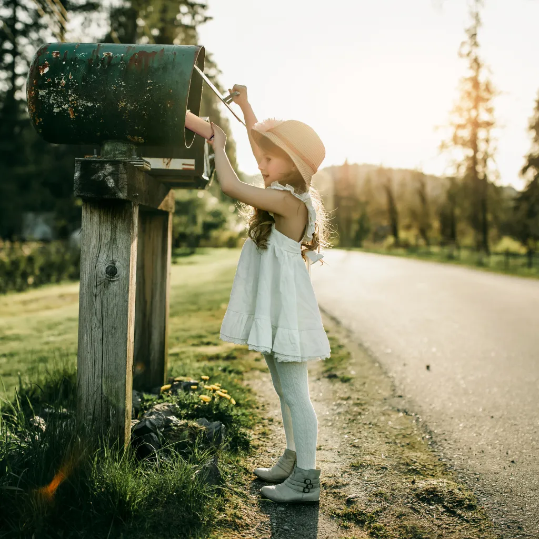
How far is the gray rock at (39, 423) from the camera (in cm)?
288.0
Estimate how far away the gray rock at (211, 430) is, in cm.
329.5
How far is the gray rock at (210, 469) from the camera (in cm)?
279.7
